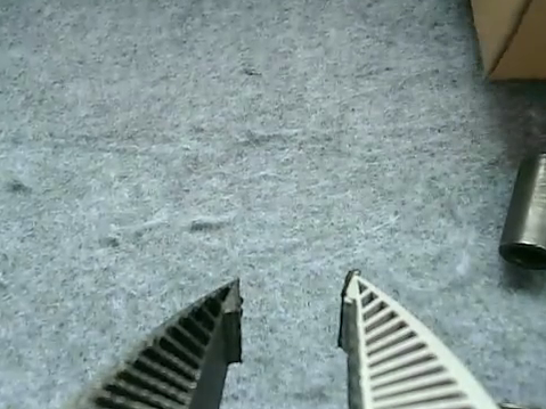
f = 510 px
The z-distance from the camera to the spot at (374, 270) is 17.5 cm.
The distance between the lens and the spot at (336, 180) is 19.4 cm.
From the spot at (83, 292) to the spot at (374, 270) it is 10.7 cm.
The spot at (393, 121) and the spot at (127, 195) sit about 11.0 cm from each other.
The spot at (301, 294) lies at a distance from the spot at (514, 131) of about 9.8 cm.
